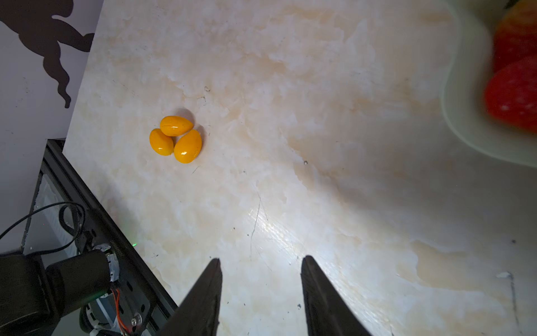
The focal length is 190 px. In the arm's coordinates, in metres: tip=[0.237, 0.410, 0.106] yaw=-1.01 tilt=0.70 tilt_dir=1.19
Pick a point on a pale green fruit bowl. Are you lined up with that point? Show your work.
Pale green fruit bowl: pixel (460, 116)
Going straight down, the gripper lands at: (302, 225)
Error right in the picture ≈ 0.092 m
Error up in the picture ≈ 0.069 m
Picture right, in the arm's axes = (cos(yaw), sin(yaw)) = (cos(-1.01), sin(-1.01)) = (0.532, -0.847)
Picture up, in the arm's axes = (-sin(yaw), cos(yaw)) = (0.847, 0.532)
Move = error right · picture right + error up · picture up = 0.092 · (0.532, -0.847) + 0.069 · (0.847, 0.532) = (0.107, -0.041) m
Target = tip + move = (0.237, 0.410) + (0.107, -0.041) = (0.344, 0.369) m
Length of the move = √(0.107² + (-0.041)²) = 0.115 m
Lined up (within 0.02 m)? 0.115 ≥ 0.02, so no
